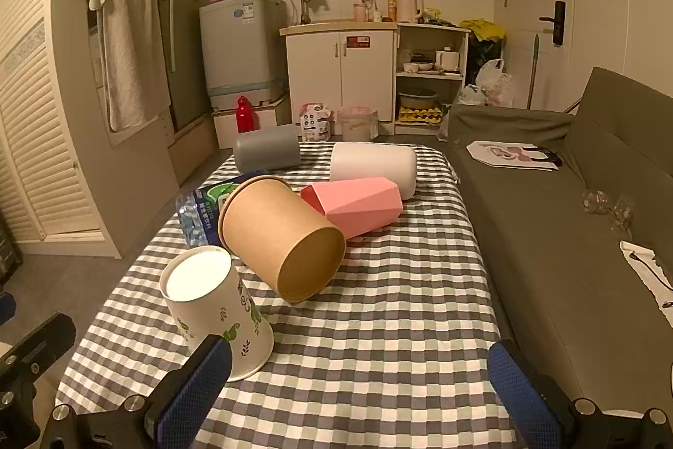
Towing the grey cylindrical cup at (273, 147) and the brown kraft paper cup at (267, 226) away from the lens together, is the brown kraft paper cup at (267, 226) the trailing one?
yes
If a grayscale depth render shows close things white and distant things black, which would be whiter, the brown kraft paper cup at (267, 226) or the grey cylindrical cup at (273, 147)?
the brown kraft paper cup
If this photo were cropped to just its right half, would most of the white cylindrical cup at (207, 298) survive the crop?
no
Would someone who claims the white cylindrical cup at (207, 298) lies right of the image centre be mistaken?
yes
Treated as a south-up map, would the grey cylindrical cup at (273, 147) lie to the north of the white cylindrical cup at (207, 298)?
no
